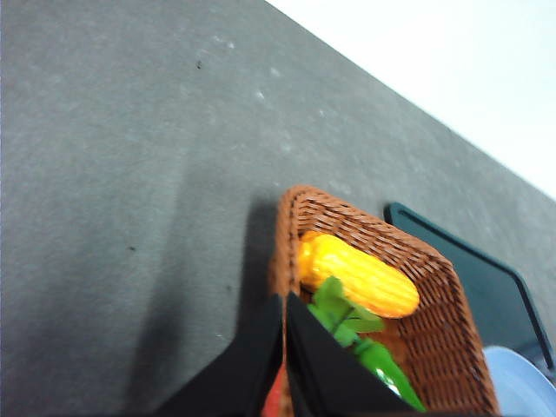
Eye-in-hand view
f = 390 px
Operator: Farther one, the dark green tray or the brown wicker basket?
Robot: the dark green tray
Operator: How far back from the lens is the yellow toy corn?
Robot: approx. 30.4 cm
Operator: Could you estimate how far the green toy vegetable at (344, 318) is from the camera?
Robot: approx. 26.1 cm
